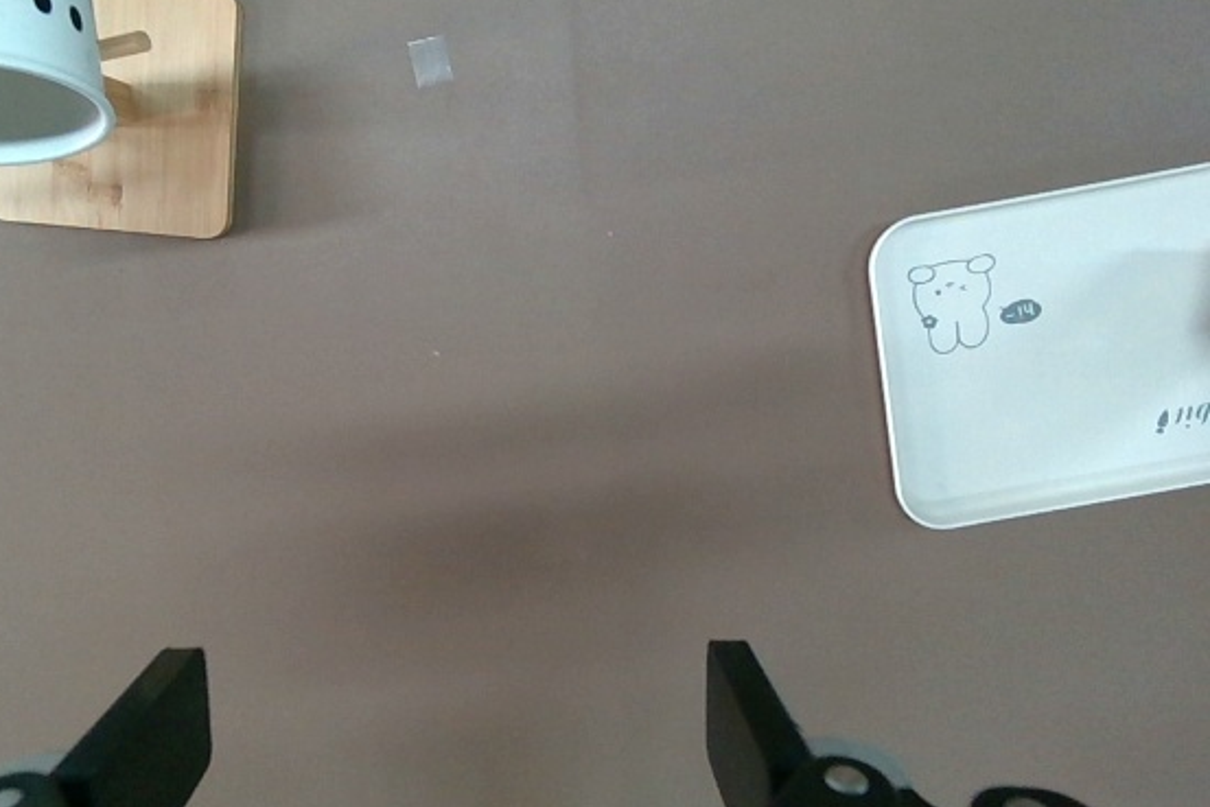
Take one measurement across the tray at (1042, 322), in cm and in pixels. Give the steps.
Real size ≈ 21.7 cm
Edges: (1030, 198), (1081, 504)
Size in pixels = √((1081 - 1030)² + (504 - 198)²) = 310 px
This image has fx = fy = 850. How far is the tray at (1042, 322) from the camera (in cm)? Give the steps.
Distance = focal length × real size / size in pixels = 850 × 21.7 / 310 = 59.5 cm
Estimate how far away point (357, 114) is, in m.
0.557
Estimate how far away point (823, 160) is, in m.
0.561
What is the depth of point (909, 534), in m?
0.593
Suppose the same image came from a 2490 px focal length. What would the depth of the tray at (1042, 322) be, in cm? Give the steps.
Distance = focal length × real size / size in pixels = 2490 × 21.7 / 310 = 174.3 cm
